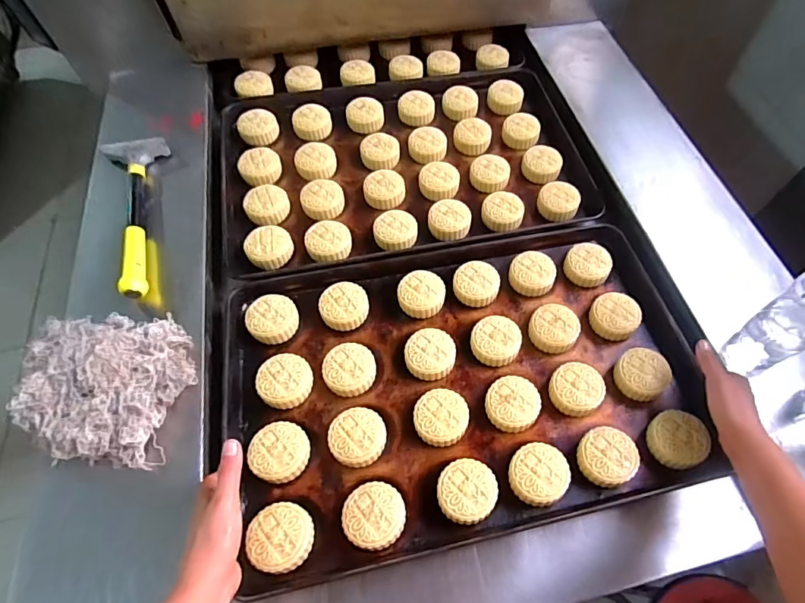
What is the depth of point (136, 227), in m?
0.642
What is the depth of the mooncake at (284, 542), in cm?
46.9
